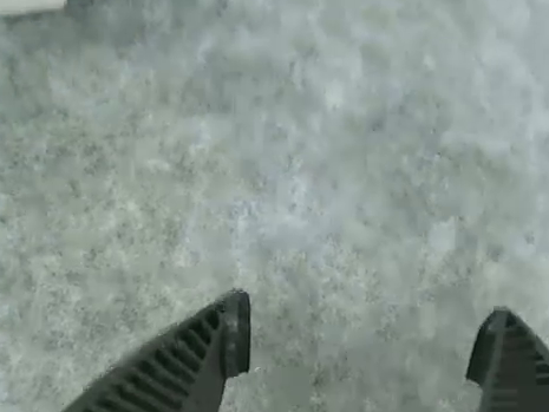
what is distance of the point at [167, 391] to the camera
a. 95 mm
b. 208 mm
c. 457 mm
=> a
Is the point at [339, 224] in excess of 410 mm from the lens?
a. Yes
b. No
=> b
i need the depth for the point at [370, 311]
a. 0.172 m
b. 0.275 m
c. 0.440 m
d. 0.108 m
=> a
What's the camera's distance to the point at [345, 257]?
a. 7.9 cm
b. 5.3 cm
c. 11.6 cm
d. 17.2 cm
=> d
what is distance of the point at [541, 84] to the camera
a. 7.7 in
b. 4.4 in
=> a
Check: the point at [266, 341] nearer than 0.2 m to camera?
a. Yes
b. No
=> a
